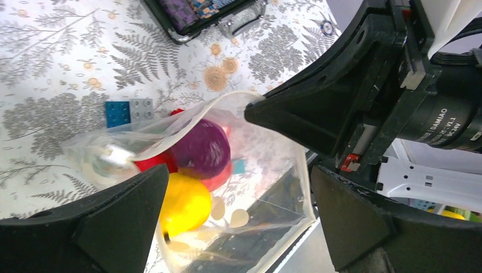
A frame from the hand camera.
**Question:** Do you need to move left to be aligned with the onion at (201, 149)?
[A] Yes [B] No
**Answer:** [A] Yes

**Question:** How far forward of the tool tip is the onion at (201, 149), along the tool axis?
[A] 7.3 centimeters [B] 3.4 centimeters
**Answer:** [A] 7.3 centimeters

